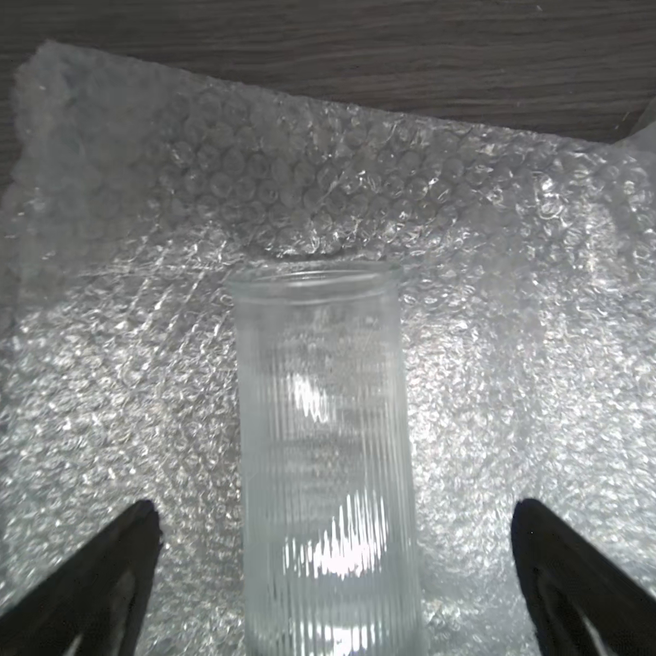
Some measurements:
In the direction the gripper is pointing, how far off is the bubble wrap near 620,294?
(A) 97 millimetres
(B) 53 millimetres
A
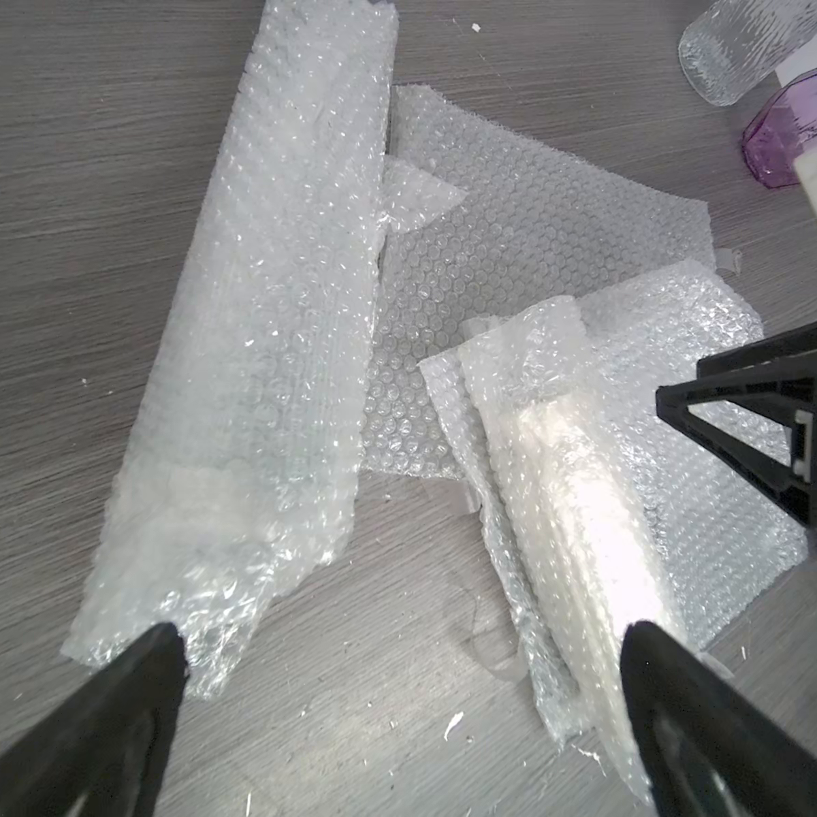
In the direction the gripper is pointing, how far off is the bubble wrap near 235,483?
(A) 44 millimetres
(B) 65 millimetres
B
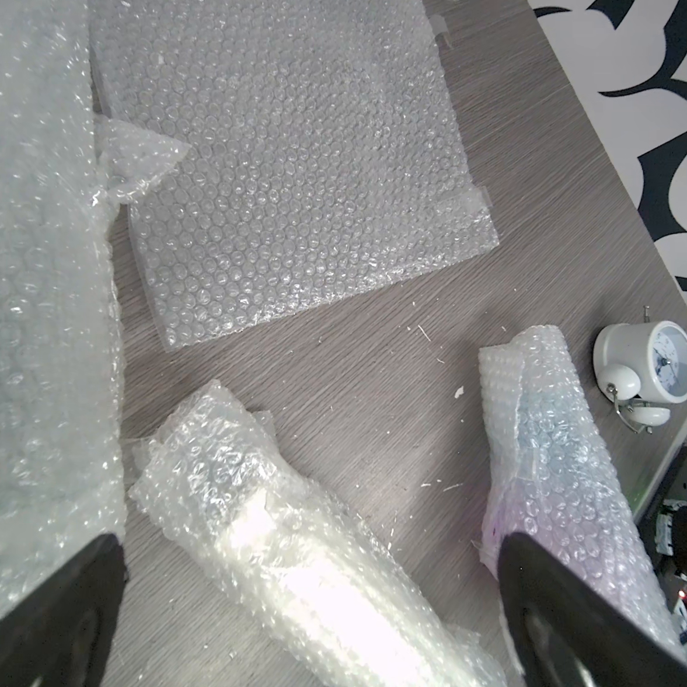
In the direction the gripper is pointing, how far off is the white alarm clock?
(A) 167 millimetres
(B) 367 millimetres
(C) 248 millimetres
C
